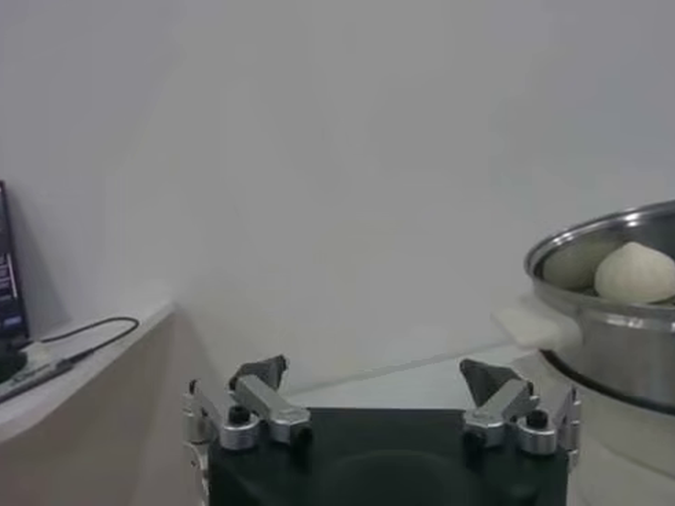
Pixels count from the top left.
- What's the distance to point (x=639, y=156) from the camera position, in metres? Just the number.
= 0.640
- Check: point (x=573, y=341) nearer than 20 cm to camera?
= No
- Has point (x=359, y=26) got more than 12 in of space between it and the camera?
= Yes
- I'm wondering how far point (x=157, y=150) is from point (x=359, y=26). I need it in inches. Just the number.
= 14.2
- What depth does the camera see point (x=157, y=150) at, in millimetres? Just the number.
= 717
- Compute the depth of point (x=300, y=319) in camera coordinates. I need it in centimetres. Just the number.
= 74.2
